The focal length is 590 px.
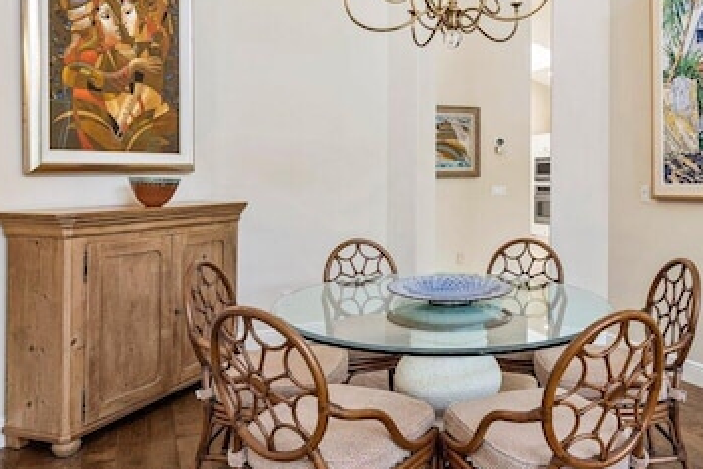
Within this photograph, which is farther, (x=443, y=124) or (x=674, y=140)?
(x=443, y=124)

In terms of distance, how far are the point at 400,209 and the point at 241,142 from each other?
3.91ft

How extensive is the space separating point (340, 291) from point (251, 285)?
1.50 meters

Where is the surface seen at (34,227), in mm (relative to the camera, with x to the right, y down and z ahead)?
(-1332, -43, 2826)

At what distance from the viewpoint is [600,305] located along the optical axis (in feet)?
7.49

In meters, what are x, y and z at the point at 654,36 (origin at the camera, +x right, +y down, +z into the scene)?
(1.83, -1.20, 3.28)

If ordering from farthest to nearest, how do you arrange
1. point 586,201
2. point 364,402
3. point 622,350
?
point 586,201
point 622,350
point 364,402

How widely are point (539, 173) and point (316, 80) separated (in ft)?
16.8

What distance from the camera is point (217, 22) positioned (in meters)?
3.93

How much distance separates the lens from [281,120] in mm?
4138

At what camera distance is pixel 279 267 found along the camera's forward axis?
4.23 m

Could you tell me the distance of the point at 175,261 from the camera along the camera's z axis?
3.27 m

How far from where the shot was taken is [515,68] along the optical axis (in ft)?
20.6

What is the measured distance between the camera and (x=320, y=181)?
4275 millimetres

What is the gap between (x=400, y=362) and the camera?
2.44 metres

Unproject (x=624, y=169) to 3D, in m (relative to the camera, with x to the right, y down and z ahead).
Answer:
(1.77, -0.42, 3.60)

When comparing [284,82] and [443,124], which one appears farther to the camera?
[443,124]

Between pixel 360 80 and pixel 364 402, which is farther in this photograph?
pixel 360 80

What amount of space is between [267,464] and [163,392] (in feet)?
5.66

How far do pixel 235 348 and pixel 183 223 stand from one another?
178 centimetres

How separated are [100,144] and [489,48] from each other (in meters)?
4.37

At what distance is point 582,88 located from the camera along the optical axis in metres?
3.74

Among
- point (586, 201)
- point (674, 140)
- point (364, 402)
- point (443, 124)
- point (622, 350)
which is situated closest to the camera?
point (364, 402)
